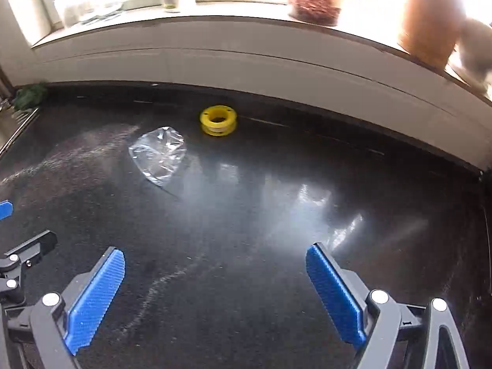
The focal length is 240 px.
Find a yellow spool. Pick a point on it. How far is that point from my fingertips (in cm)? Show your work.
Where the fingertips would meet: at (218, 249), depth ≈ 12.9 cm
Yellow spool: at (218, 120), depth ≈ 39.8 cm
Forward = object depth - fingertip depth = 39.8 - 12.9 = 26.9 cm
Right of the fingertips ≈ 0.2 cm
Down from the fingertips ≈ -14.3 cm
Straight-line distance = sqrt(forward^2 + right^2 + down^2) = sqrt(26.9^2 + 0.2^2 + (-14.3)^2) = 30.5 cm
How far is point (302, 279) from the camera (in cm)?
24.6
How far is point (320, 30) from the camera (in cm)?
24.2
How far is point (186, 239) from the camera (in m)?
0.289
